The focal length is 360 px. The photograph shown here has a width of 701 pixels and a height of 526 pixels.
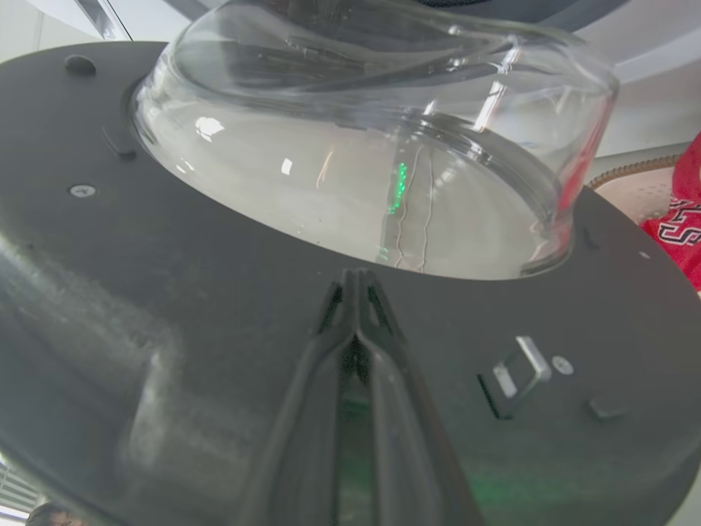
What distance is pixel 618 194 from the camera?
1.428 ft

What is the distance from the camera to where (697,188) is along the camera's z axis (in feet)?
1.11

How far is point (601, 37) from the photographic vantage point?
28.9cm

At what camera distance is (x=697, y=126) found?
36.5 cm

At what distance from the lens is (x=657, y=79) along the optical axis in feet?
1.00

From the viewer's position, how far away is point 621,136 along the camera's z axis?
16.49 inches
